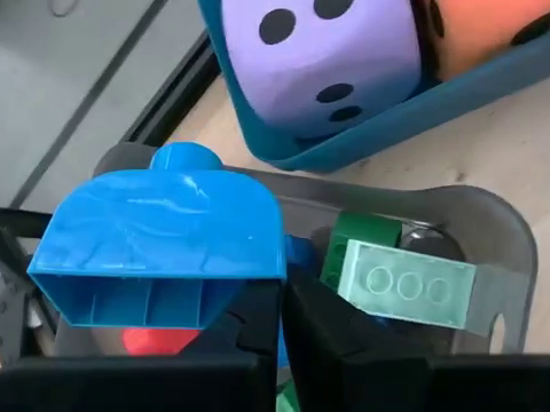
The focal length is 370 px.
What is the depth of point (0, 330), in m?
0.308
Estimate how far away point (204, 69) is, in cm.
25.6
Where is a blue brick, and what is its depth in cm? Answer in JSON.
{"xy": [163, 245], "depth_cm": 9.5}
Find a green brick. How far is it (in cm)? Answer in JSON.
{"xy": [408, 284], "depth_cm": 16.6}
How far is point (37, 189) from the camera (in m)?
1.677
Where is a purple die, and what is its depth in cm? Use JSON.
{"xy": [329, 52], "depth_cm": 15.2}
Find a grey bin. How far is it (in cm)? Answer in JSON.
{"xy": [512, 245], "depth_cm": 18.0}
